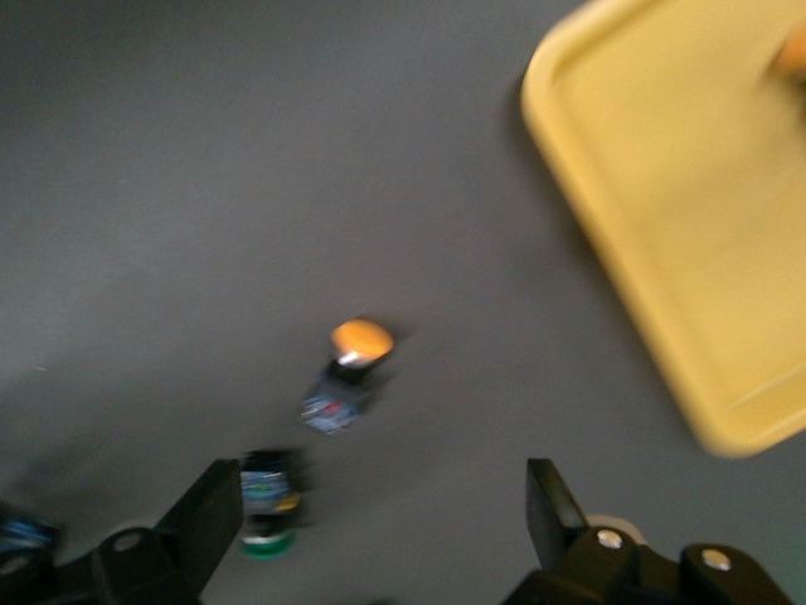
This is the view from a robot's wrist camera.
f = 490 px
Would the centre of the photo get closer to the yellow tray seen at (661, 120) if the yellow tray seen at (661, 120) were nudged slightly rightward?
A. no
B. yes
A
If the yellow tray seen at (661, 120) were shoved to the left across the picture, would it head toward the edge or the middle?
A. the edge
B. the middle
B
